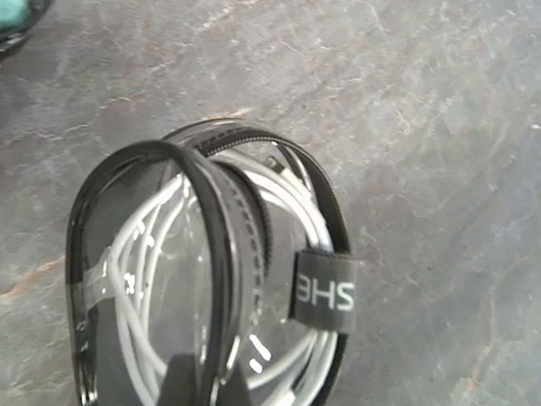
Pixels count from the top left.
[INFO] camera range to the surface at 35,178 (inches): 7.2
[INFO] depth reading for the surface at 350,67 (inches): 12.0
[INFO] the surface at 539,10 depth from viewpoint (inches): 18.7
